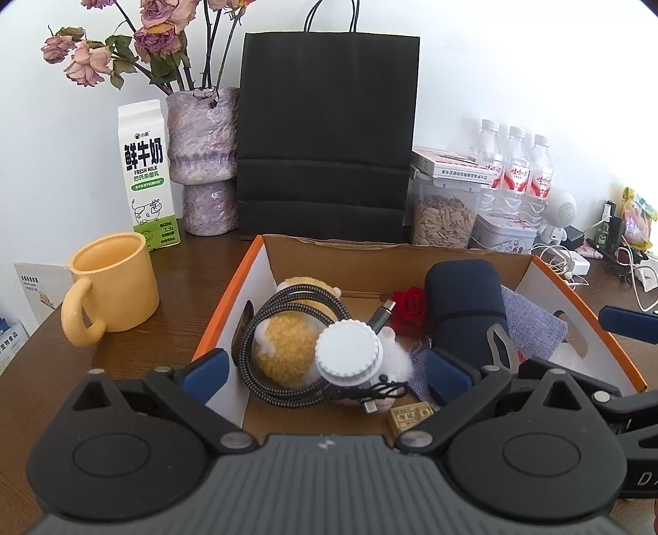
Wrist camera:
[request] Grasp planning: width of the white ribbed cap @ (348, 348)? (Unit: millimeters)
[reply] 39 mm.
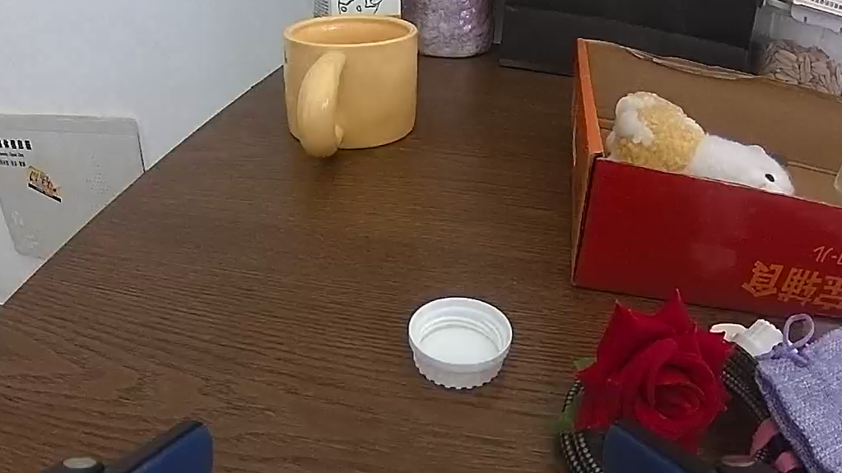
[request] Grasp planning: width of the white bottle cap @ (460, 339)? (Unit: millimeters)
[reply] 40 mm.
